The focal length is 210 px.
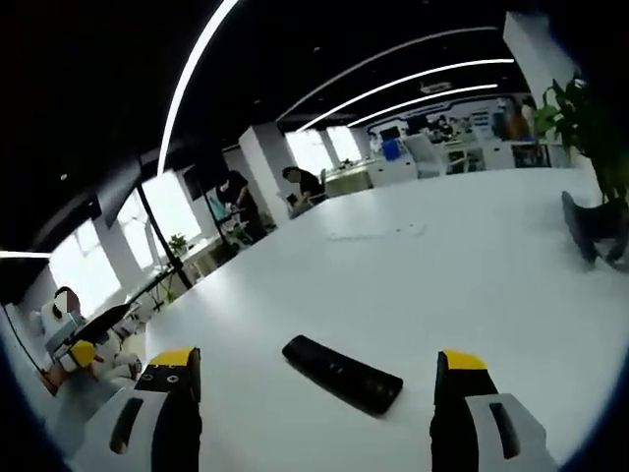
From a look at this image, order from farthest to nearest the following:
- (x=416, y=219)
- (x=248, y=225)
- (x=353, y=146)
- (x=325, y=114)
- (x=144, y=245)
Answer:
(x=353, y=146) > (x=325, y=114) > (x=144, y=245) > (x=248, y=225) > (x=416, y=219)

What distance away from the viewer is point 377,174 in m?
2.528

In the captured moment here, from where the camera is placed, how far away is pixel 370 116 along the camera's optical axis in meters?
5.305

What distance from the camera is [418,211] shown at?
0.509 meters

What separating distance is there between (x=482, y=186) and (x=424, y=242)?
0.405 metres

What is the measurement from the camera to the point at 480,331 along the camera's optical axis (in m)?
0.153

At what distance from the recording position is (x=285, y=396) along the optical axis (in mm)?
185

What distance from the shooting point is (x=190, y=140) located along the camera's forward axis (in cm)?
286.4

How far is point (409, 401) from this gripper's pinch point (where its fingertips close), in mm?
100

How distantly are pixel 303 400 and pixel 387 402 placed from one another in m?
0.088

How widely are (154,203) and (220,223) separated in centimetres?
292.8

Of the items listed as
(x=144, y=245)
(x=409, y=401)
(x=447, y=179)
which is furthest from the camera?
(x=144, y=245)

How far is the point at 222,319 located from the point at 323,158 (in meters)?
5.960

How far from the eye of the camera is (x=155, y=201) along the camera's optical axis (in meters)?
3.291

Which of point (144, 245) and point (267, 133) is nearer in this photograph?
point (144, 245)

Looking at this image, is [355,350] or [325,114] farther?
[325,114]

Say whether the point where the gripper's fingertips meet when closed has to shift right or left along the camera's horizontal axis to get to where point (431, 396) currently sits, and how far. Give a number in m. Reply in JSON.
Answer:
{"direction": "right", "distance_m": 0.087}

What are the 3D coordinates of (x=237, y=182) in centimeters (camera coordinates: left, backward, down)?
(103.9, -248.5, -93.0)

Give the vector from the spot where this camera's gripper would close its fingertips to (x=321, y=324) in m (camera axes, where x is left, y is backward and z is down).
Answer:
(0.003, -0.152, 0.044)

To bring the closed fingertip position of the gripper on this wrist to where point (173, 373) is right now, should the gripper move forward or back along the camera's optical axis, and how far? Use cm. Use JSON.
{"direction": "back", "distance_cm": 6.5}

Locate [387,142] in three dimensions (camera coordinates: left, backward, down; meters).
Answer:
(-1.173, -2.917, -1.823)

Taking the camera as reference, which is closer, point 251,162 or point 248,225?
point 248,225

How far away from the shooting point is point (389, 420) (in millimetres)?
123

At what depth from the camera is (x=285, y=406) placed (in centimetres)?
17.2

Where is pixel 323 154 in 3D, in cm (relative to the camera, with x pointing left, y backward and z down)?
(-22.1, -560.6, -287.7)

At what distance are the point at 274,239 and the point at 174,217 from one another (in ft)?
13.181

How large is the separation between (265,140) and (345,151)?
297.8 cm
